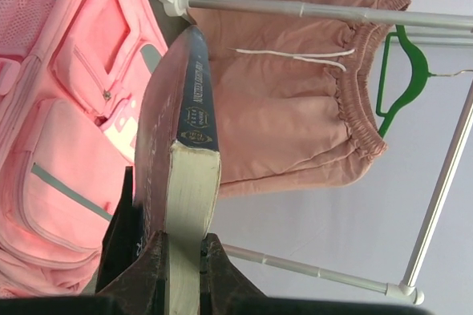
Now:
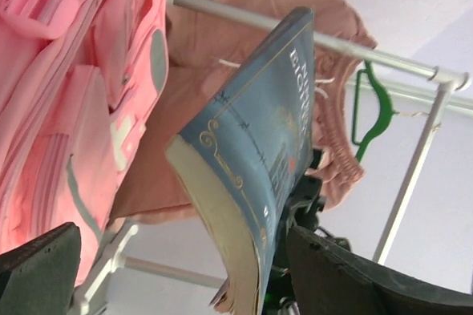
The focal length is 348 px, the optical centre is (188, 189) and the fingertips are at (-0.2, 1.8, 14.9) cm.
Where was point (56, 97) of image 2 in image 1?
[25, 125]
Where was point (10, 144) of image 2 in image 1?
out of view
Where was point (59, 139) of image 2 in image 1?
[25, 154]
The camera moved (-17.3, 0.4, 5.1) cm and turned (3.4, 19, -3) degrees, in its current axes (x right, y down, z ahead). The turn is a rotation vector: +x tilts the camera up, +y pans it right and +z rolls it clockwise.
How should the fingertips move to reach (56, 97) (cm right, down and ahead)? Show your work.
Same point in image 1: (25, 125)
Lens distortion: small
Without the rotation = (25, 125) rotated by (-3.4, -19, 3) degrees = (-141, 119)
Parallax in x = -141 - 56 = -197 px
Pixels from centre = -141 - 188 = -329 px
Depth = (focal length × move right - pixels from centre × move ahead) / parallax = (348 × (-17.3) - (-329) × 5.1) / (-197) = (-6020.4 - (-1677.9)) / (-197) = -4342.5 / (-197) = 22.0 cm
Right of the camera = (x - centre x) × depth / focal length = (56 - 188) × 22.0 / 348 = -8.3 cm
Down from the camera = (y - centre y) × depth / focal length = (97 - 189) × 22.0 / 348 = -5.8 cm
From the fingertips = (right, down, depth) - fingertips = (-8.3, -5.8, 22.0) - (-0.2, 1.8, 14.9) = (-8.1, -7.6, 7.1) cm
Between the fingers? no
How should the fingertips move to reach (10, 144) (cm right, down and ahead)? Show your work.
Same point in image 1: out of view, so can't triangulate
Estimated depth ≈ 17.4 cm
Right of the camera = (x - centre x) × depth / focal length = (10 - 188) × 17.4 / 348 = -8.9 cm
Down from the camera = (y - centre y) × depth / focal length = (144 - 189) × 17.4 / 348 = -2.2 cm
From the fingertips = (right, down, depth) - fingertips = (-8.9, -2.2, 17.4) - (-0.2, 1.8, 14.9) = (-8.7, -4.0, 2.5) cm
Between the fingers? no
